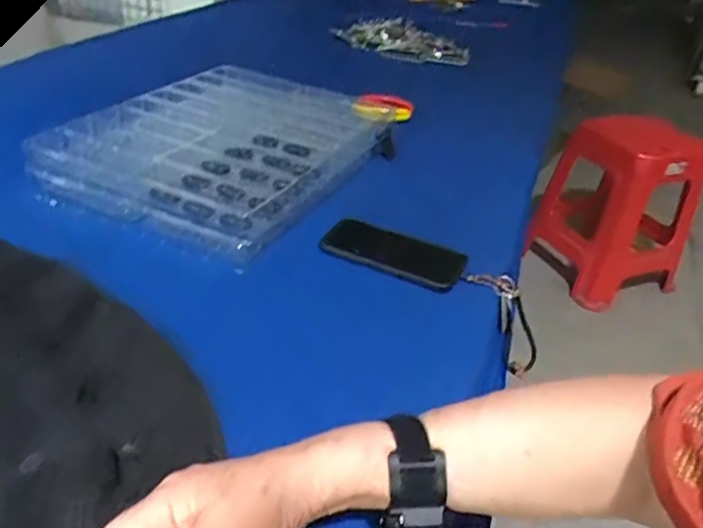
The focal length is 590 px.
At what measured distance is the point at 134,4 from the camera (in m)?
2.501

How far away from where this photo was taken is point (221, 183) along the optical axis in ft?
2.371

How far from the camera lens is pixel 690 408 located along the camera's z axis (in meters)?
0.335

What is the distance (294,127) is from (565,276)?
5.518 feet

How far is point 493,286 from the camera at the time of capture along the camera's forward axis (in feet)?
2.171

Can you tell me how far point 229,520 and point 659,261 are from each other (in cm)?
222.4

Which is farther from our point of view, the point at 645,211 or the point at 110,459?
the point at 645,211

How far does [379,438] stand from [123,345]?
278 mm

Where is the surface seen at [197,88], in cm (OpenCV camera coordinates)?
(-25.7, -29.2, 98.0)

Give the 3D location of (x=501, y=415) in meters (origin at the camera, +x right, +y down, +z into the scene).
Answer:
(0.094, 0.094, 0.368)

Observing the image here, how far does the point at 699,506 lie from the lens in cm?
31.0

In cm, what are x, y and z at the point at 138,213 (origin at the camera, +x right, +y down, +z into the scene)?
(-25.6, -6.0, 70.6)

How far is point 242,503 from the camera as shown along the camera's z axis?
13.15 inches

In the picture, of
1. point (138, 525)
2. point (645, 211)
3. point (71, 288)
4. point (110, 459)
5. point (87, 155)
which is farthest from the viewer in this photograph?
point (645, 211)

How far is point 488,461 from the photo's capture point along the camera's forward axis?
361mm

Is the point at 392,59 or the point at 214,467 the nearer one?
the point at 214,467

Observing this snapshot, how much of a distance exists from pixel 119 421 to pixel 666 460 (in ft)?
1.266

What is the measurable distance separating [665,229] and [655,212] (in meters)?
0.121

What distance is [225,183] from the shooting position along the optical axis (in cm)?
72.3

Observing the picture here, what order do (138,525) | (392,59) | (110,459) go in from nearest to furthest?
(138,525) → (110,459) → (392,59)

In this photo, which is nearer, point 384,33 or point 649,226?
point 384,33

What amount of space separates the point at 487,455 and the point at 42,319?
1.403ft

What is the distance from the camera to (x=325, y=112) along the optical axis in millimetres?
946
